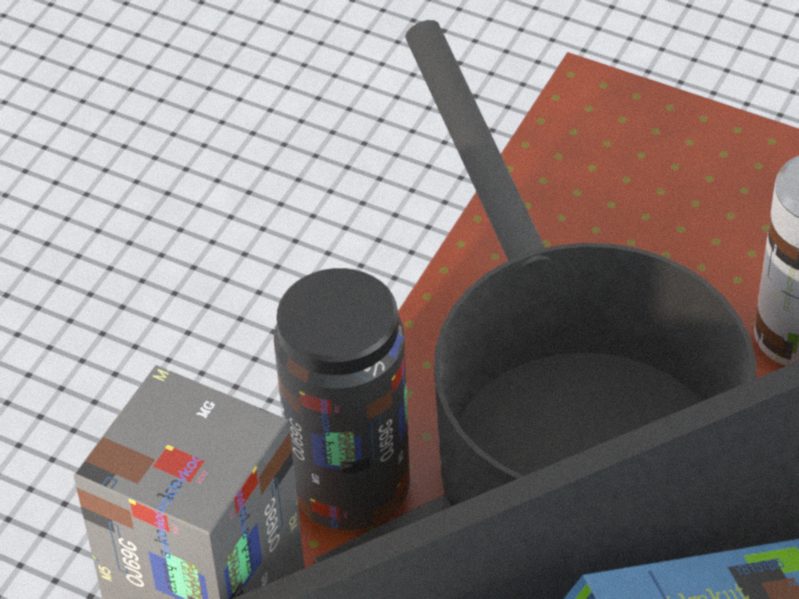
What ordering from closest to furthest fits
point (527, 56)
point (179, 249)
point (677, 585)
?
point (677, 585)
point (179, 249)
point (527, 56)

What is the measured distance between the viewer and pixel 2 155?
8.146ft

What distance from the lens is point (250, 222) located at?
2.411 metres

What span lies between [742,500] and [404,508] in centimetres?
20.3

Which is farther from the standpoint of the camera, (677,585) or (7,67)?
(7,67)

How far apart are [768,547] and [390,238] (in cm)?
128.8

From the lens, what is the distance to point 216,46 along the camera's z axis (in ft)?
8.468

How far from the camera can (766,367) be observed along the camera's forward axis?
4.383ft

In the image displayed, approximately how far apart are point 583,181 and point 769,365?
0.582 feet

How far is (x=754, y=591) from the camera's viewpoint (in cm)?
110.6

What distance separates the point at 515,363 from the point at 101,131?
1251mm

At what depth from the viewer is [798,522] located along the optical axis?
1216 millimetres

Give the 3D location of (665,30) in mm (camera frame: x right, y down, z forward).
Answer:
(297, -300, 2577)

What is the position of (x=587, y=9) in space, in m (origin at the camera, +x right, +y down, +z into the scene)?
(0.211, -0.327, 2.602)

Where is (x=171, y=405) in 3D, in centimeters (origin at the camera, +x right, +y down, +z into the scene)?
(-10.4, 4.8, 105.3)

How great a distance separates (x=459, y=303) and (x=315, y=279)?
9.9 centimetres

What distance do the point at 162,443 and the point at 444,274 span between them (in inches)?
15.01

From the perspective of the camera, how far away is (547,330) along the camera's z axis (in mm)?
1321

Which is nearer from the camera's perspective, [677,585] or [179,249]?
[677,585]

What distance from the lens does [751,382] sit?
1.116 m

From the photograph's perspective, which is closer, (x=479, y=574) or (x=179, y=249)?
(x=479, y=574)

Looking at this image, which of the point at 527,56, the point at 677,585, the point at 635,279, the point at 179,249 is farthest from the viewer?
the point at 527,56

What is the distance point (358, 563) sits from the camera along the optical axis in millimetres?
1056
